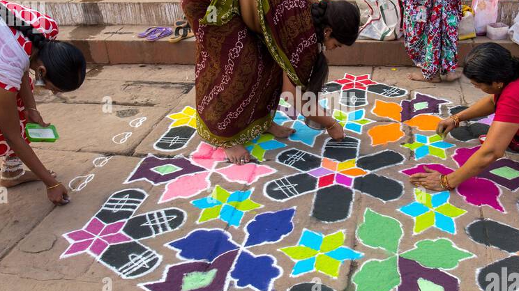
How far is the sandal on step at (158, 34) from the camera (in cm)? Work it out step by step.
Edge pixels: (144, 34), (173, 31)
True size ≈ 27.7 cm
Size in the image = √((173 - 144)² + (34 - 31)²) = 29 px
Focal length ≈ 520 px
Distance from the camera = focal length · true size / size in the image = 520 · 27.7 / 29 = 496.7 cm
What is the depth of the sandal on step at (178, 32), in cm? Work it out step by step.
Edge pixels: (170, 35), (193, 35)
True size ≈ 21.0 cm
Size in the image = 193 - 170 = 23 px
Distance from the camera = focal length · true size / size in the image = 520 · 21.0 / 23 = 474.8 cm
